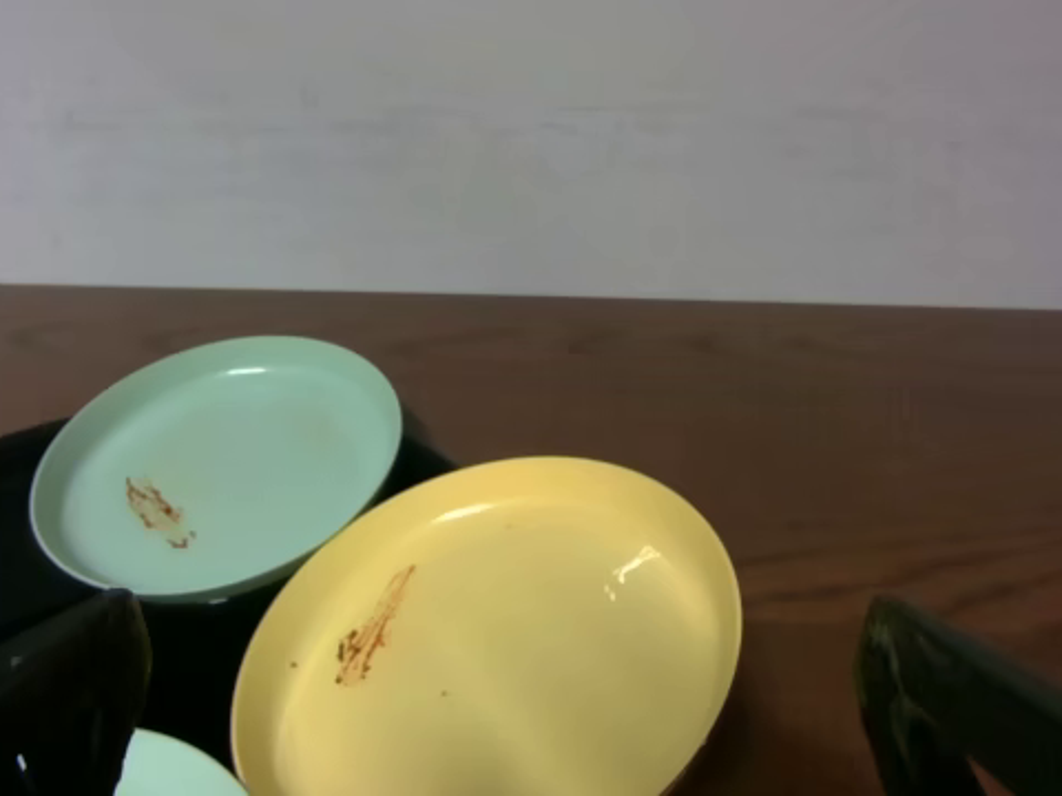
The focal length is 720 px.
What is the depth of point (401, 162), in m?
0.560
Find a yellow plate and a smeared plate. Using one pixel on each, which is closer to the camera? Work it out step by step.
Yellow plate: pixel (494, 648), depth ≈ 27.4 cm
Smeared plate: pixel (220, 463), depth ≈ 40.0 cm
Depths: 27.4 < 40.0
Answer: yellow plate
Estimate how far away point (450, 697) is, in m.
0.258
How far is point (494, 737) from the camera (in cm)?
24.4
